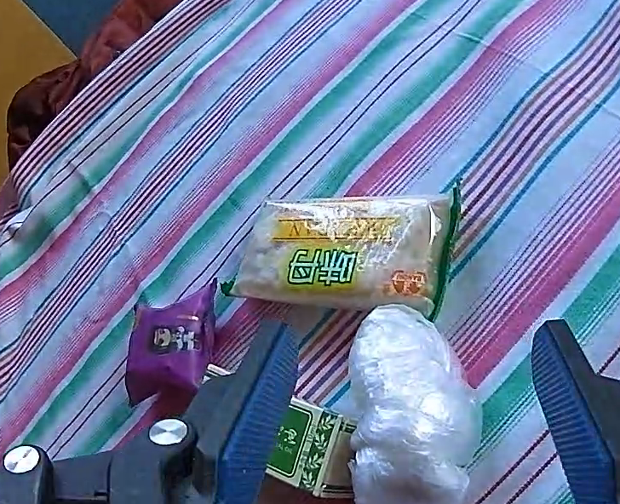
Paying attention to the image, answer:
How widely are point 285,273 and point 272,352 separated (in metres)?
0.117

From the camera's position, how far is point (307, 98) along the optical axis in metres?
0.296

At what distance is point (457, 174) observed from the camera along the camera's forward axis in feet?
0.732

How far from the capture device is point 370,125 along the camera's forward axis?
0.856ft

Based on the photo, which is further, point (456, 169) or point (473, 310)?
point (456, 169)

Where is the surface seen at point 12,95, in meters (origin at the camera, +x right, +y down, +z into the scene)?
(-0.532, -0.245, 0.777)

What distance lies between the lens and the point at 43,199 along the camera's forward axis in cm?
37.6

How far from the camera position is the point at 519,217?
7.76 inches

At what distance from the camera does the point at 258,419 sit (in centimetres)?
9.5

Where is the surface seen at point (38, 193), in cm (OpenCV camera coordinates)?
(-22.5, -4.0, 38.8)

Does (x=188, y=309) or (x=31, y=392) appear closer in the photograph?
(x=188, y=309)

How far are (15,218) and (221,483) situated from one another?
39.0 cm

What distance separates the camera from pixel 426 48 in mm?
265

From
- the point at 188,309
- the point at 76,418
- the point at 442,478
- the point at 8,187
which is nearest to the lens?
the point at 442,478

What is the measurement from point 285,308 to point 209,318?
37 mm

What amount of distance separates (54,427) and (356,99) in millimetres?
280

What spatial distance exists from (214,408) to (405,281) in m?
0.117

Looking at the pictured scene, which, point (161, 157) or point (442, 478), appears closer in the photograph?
point (442, 478)

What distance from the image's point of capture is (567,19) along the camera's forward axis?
224 millimetres

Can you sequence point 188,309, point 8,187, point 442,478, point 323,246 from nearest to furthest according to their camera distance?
point 442,478
point 323,246
point 188,309
point 8,187

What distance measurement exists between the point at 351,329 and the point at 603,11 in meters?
0.200

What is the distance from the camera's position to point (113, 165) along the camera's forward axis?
37.9 centimetres

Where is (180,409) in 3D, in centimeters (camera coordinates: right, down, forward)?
(-6.8, 8.0, 25.2)
